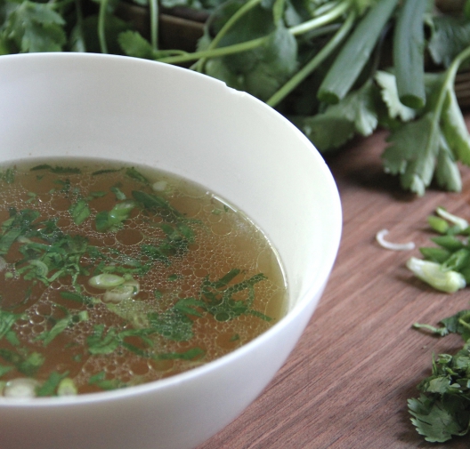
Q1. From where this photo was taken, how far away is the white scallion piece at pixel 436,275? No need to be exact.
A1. 10 inches

